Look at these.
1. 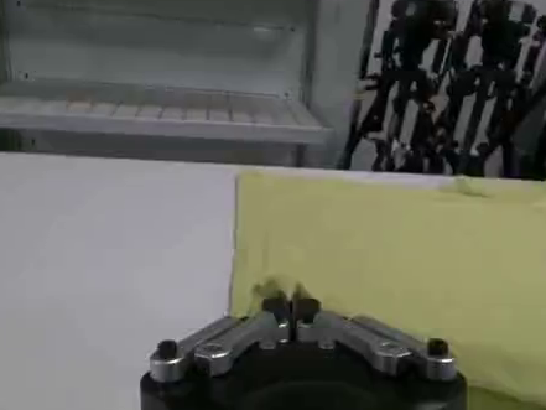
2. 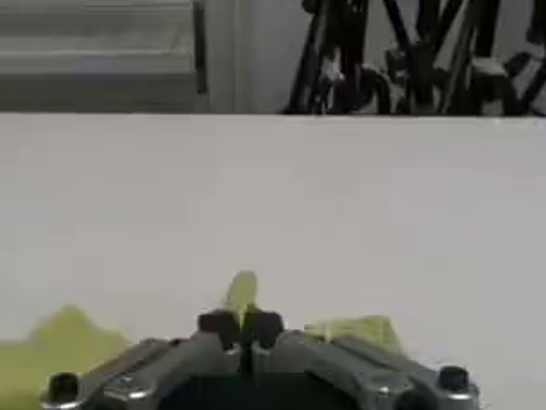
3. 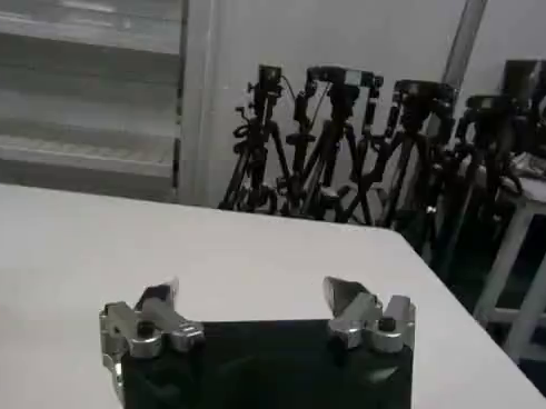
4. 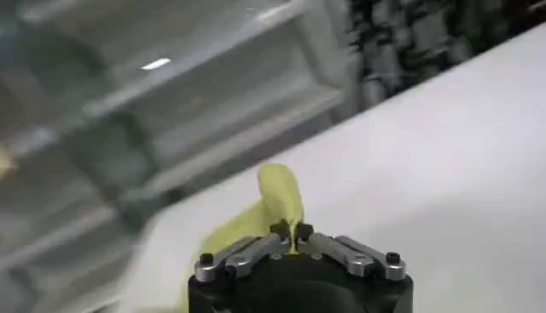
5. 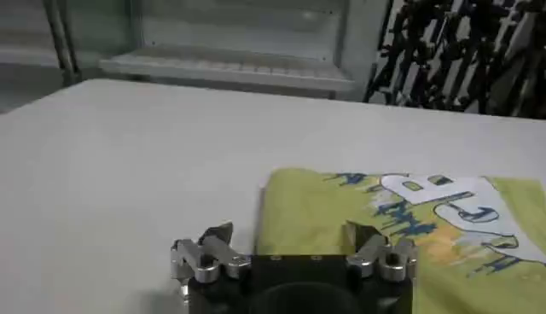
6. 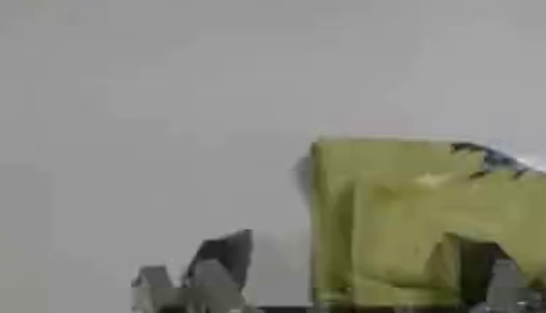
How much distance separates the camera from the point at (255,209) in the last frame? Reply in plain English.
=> 25.0 cm or so.
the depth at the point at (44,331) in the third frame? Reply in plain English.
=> Around 33.9 cm.
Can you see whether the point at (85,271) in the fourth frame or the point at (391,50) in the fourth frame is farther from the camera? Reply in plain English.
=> the point at (85,271) in the fourth frame
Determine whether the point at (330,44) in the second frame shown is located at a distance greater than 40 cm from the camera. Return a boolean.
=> True
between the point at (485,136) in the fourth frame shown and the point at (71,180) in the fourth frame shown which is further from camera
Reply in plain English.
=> The point at (71,180) in the fourth frame shown is deeper.
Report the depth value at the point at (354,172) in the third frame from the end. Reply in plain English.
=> Its depth is about 45.6 cm.
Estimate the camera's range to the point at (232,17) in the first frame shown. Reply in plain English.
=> Roughly 121.8 cm from the viewpoint.
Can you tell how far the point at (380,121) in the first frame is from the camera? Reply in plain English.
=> Close to 120.5 cm.
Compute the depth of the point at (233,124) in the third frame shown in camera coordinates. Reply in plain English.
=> 160.1 cm, roughly.
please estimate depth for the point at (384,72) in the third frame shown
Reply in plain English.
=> Depth: 163.3 cm.
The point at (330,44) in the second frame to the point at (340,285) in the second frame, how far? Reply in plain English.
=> I'd say 80.7 cm.
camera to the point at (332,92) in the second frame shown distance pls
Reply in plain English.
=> That's 108.0 cm.
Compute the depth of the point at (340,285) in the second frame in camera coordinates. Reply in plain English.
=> 33.5 cm, roughly.
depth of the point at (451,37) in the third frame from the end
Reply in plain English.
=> 133.0 cm.
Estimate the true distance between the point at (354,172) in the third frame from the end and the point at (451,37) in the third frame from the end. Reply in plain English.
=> That's roughly 128.4 cm.
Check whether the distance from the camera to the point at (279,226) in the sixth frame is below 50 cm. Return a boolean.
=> True
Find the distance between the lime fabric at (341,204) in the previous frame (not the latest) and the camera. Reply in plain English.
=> It's about 26.7 cm away.
